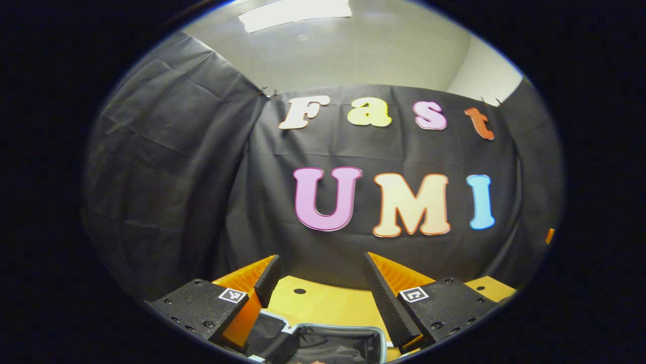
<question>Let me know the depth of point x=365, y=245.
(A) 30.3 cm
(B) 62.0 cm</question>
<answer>(B)</answer>
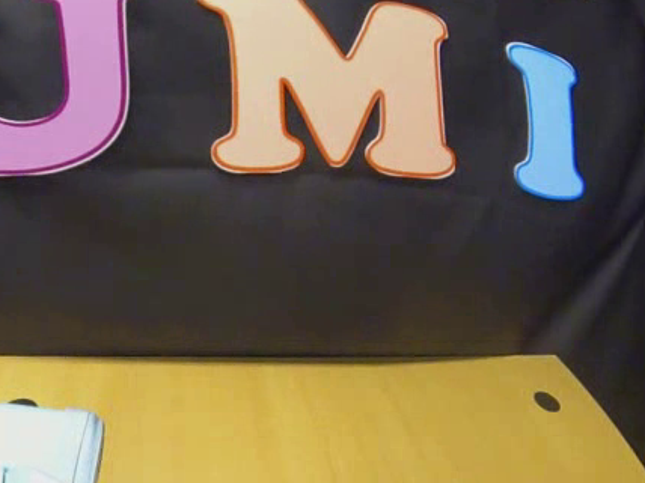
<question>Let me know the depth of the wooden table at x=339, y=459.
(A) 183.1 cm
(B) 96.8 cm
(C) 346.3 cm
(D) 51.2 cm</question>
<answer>(D)</answer>
